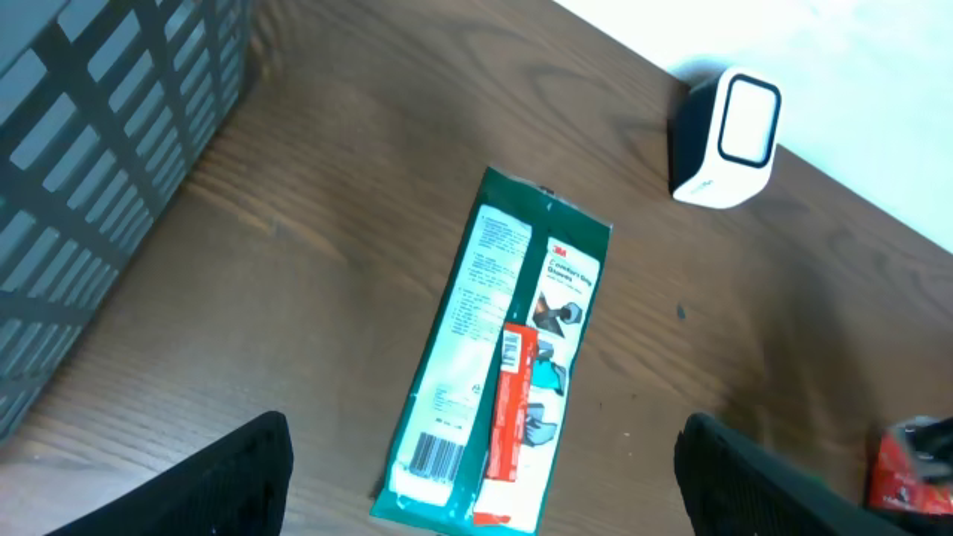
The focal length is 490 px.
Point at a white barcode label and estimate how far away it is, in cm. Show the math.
Pixel: (438, 453)
Endpoints: (414, 452), (458, 465)
Apparent span = √((458 - 414)² + (465 - 452)²) = 46 px
Physical span ≈ 3.5 cm
Depth = focal length × physical span / apparent span = 490 × 3.5 / 46 = 37.3 cm
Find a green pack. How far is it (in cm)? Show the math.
Pixel: (530, 253)
Endpoints: (428, 340), (568, 385)
Apparent span = √((568 - 428)² + (385 - 340)²) = 147 px
Physical span ≈ 12.8 cm
Depth = focal length × physical span / apparent span = 490 × 12.8 / 147 = 42.7 cm
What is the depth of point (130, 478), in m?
0.306
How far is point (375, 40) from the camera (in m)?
0.427
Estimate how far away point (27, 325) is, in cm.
22.4
